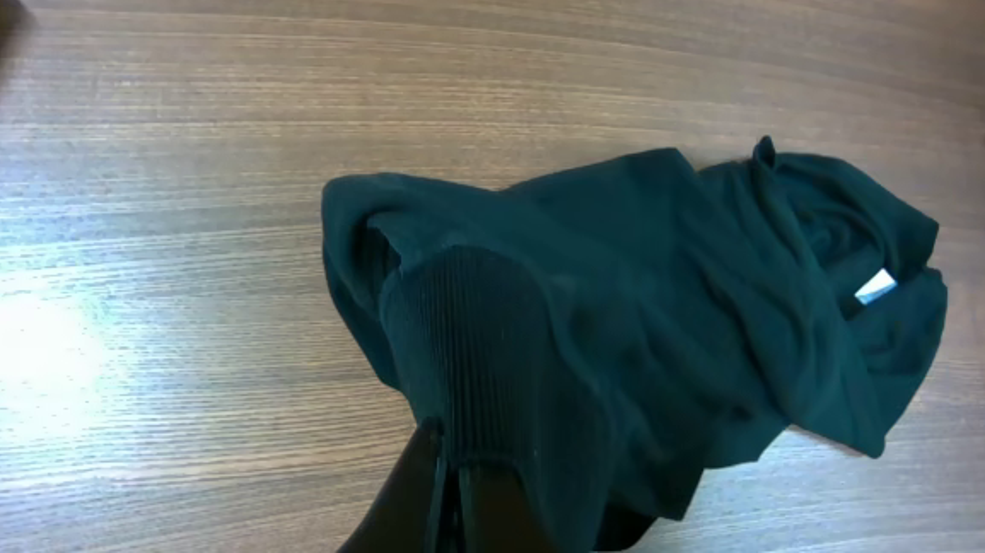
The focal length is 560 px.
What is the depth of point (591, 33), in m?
0.418
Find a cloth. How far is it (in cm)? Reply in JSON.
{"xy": [606, 313], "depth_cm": 34.6}
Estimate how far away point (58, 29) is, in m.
0.322
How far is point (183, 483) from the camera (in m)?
0.291
